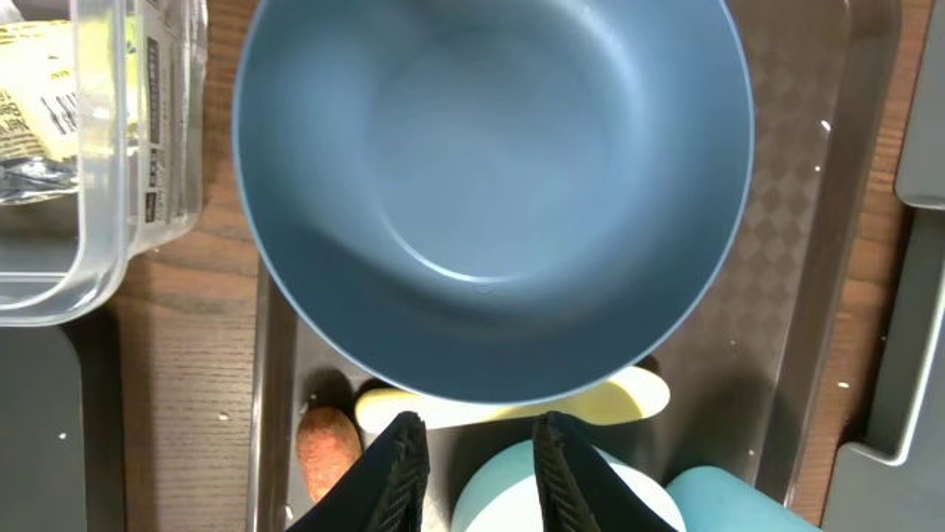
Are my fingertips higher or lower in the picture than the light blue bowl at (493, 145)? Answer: Lower.
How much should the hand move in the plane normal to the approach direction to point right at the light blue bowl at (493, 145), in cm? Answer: 0.9cm to the right, 2.4cm up.
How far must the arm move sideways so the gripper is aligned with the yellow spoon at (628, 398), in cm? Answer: 8.0cm to the right.
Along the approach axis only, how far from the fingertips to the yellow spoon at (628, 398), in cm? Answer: 12.5cm.
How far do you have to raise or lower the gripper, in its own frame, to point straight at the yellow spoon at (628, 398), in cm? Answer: 10.0cm down.
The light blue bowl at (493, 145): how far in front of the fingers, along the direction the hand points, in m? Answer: 0.155m.
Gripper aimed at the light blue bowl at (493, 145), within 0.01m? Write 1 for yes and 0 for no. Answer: 0
